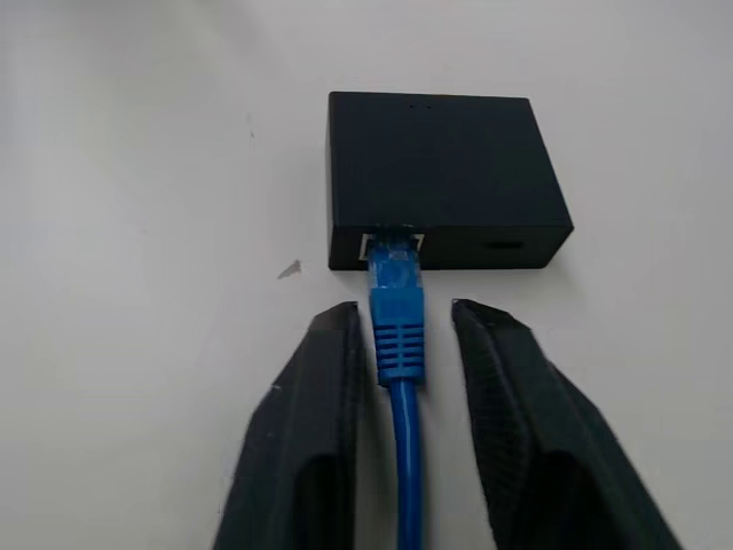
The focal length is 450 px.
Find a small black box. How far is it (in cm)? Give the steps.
Pixel: (449, 171)
Opposite edges: (329, 181), (556, 179)
Apparent size = √((556 − 329)² + (181 − 179)²) = 227 px
Actual size ≈ 5.8 cm
Distance = focal length × actual size / apparent size = 450 × 5.8 / 227 = 11.5 cm
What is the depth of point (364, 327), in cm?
11.0
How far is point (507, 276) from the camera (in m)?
0.123
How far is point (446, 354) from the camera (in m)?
0.110
